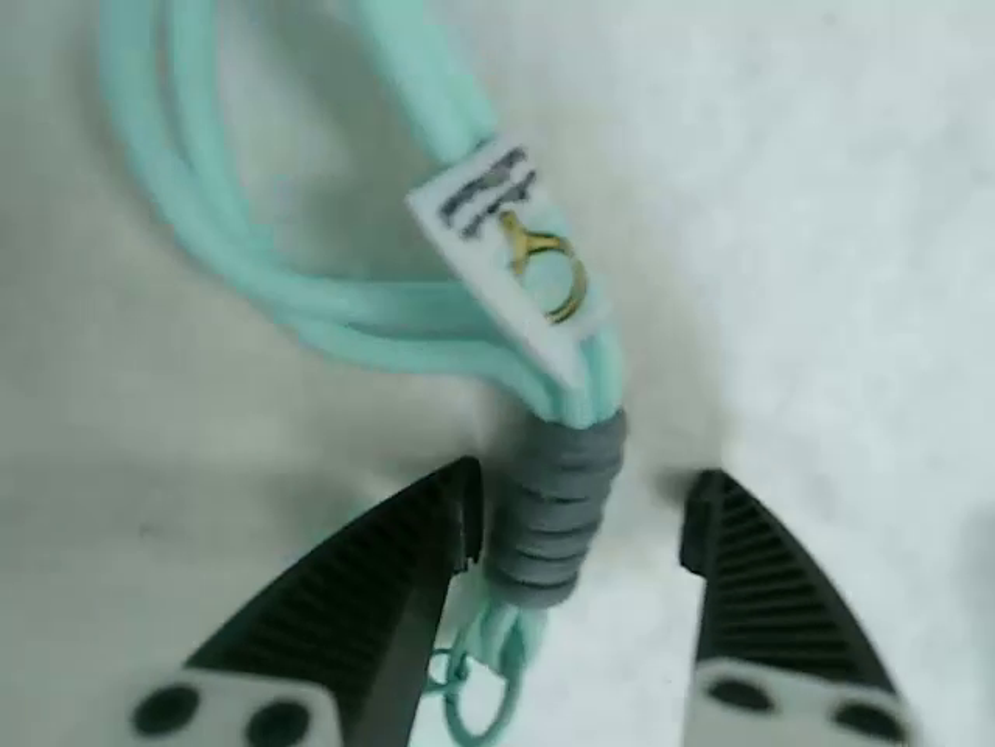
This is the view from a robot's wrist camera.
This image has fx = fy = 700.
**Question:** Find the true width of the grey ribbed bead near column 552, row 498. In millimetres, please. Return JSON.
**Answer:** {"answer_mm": 20}

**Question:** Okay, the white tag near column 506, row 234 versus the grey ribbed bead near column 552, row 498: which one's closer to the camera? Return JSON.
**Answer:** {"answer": "white tag"}

